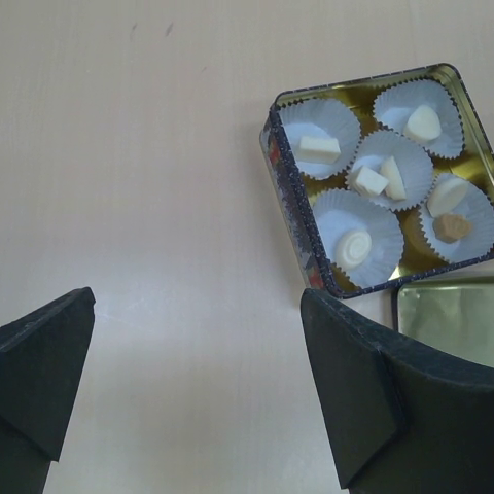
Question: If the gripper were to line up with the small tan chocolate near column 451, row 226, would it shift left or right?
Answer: Right

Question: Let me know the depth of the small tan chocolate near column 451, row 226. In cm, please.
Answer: 34.4 centimeters

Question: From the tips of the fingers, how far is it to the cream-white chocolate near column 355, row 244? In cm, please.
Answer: 22.4 centimeters

